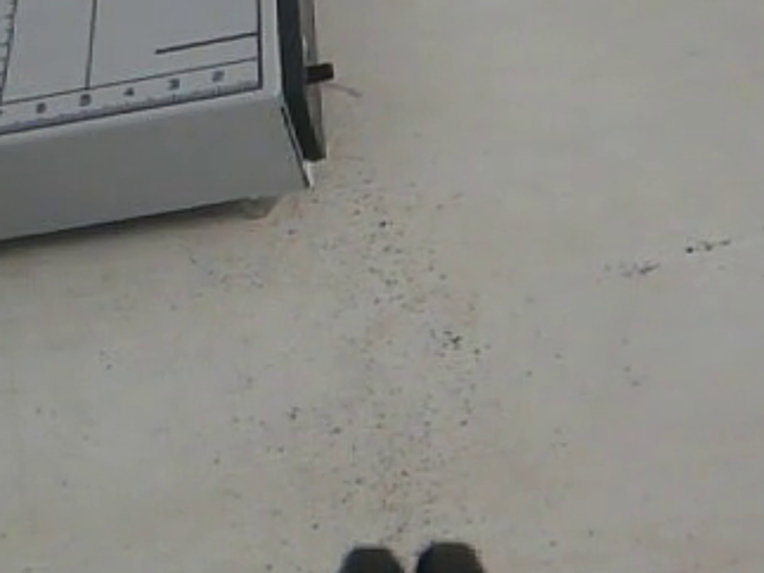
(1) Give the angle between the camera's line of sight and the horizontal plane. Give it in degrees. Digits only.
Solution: 52
